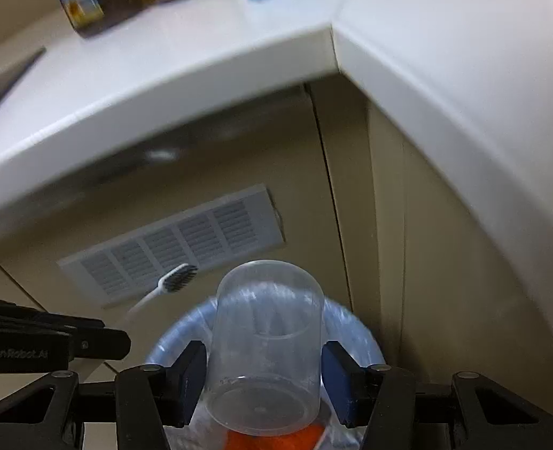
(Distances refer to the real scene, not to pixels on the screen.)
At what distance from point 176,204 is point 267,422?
0.267 m

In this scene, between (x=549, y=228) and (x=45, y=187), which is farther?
(x=45, y=187)

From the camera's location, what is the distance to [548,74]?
0.544ft

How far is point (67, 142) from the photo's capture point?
0.897ft

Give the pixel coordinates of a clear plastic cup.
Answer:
(268, 339)

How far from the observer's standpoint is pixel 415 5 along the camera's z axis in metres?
0.268

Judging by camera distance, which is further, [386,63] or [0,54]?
[0,54]

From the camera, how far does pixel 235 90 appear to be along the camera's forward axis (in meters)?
0.282

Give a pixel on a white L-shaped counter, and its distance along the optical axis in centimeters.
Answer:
(212,45), 29.1 centimeters

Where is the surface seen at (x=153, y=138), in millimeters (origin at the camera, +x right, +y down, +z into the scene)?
(-100, -72, 314)

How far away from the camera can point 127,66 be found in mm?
322

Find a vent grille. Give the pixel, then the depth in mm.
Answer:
(180, 248), 401 mm

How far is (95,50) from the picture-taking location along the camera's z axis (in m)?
0.436

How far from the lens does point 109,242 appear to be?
0.374 meters

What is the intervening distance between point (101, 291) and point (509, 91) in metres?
0.420

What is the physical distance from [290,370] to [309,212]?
0.962 ft

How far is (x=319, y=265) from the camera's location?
18.42 inches

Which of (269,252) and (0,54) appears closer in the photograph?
(269,252)

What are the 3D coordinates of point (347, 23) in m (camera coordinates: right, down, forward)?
(0.051, -0.144, 0.258)

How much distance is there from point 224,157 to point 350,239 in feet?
0.605
